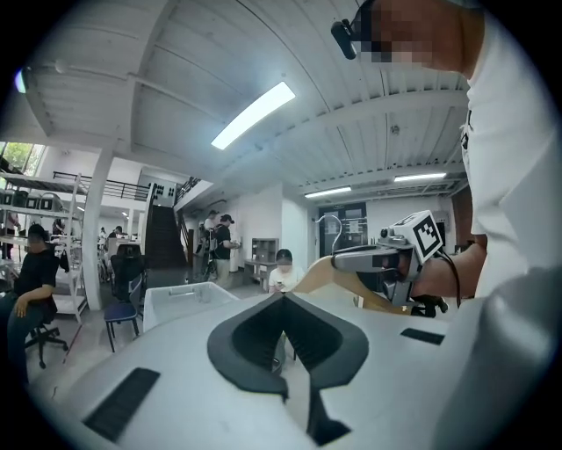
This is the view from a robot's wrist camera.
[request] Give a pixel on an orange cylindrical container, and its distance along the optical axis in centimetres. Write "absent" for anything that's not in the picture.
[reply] absent
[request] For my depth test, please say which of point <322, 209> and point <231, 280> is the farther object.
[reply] Point <322, 209>.
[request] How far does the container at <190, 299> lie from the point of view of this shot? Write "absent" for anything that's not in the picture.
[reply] ~71 cm.
